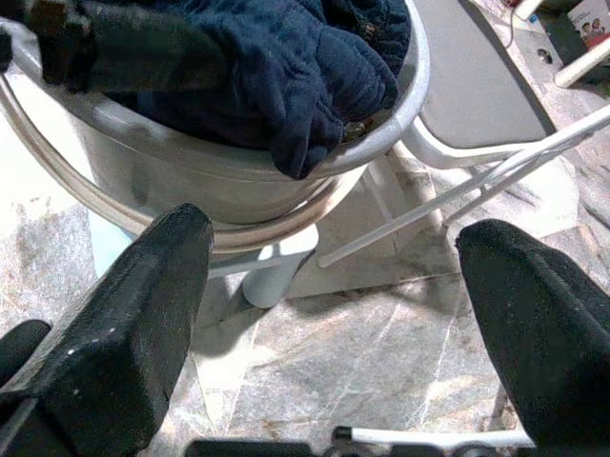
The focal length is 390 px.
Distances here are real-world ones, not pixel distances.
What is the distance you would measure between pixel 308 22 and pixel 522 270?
169 millimetres

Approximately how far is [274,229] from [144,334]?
30.8 centimetres

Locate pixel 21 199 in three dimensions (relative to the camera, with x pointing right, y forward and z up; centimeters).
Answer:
(-54.0, 74.0, 5.0)

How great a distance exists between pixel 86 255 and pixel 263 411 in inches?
17.77

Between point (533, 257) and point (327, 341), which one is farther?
point (327, 341)

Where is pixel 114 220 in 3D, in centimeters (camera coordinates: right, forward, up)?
(-14.4, 29.6, 0.4)

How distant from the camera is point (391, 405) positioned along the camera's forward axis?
83.9cm

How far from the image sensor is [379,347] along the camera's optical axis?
34.70 inches

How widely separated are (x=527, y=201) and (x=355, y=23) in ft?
4.076

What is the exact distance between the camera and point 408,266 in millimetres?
997

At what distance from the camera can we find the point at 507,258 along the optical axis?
0.083m

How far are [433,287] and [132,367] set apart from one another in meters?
1.012

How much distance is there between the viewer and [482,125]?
632 millimetres

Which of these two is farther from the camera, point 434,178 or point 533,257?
point 434,178

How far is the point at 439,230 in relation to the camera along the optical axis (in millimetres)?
1079

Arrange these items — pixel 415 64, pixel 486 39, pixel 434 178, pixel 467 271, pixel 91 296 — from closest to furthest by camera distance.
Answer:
pixel 91 296 < pixel 467 271 < pixel 415 64 < pixel 486 39 < pixel 434 178

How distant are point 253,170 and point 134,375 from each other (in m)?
0.163

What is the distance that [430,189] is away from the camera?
1.128 metres

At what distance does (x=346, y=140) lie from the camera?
0.871 ft

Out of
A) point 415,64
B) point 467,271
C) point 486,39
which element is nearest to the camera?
point 467,271

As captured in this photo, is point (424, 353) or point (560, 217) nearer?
point (424, 353)

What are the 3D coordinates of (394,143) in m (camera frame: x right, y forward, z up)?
(0.067, 0.289, 0.061)

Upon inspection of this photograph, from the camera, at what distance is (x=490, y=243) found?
0.090m
